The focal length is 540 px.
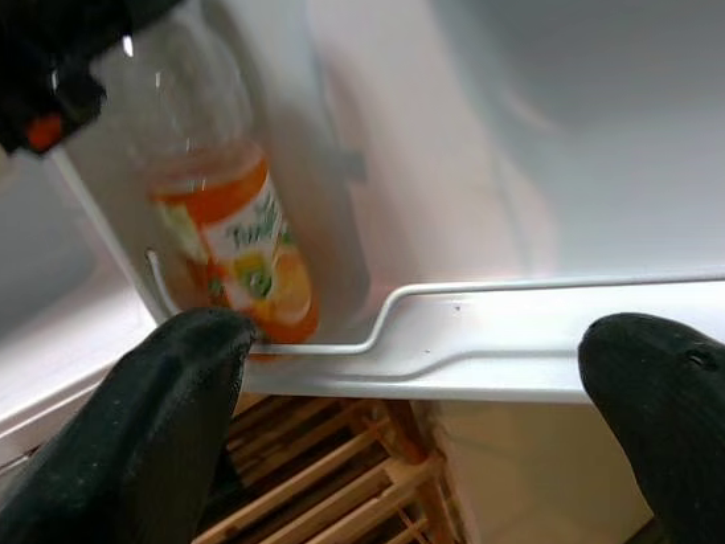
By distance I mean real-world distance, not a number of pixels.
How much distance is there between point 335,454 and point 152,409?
47.2 cm

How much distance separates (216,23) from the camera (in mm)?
222

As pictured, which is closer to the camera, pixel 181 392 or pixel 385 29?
pixel 181 392

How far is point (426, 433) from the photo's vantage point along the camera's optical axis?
47.8cm

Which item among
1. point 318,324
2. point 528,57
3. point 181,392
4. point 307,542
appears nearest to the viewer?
point 181,392

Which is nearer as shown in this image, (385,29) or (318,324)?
(385,29)

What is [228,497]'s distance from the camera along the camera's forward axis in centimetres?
49.9

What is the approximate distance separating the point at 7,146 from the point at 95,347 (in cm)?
28.2

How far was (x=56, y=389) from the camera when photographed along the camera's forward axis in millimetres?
376

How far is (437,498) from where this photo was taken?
513 mm

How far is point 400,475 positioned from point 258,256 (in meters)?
0.329

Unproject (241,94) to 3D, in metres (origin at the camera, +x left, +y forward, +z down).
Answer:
(0.052, 0.235, -0.077)

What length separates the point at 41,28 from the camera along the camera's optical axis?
0.158 meters

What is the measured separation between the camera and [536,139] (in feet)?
0.649

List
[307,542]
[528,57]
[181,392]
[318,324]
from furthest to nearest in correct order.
1. [307,542]
2. [318,324]
3. [528,57]
4. [181,392]

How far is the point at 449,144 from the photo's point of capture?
214mm

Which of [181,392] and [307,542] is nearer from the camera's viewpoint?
[181,392]

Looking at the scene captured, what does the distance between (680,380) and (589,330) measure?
0.089ft

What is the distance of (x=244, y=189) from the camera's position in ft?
0.748

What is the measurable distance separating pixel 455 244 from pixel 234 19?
13.1 centimetres

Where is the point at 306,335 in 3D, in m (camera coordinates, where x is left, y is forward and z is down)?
(0.027, 0.265, 0.031)

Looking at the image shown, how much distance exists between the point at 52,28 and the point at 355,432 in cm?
44.1

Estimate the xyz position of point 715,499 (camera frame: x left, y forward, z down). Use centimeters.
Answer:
(-4.4, 6.5, 2.9)
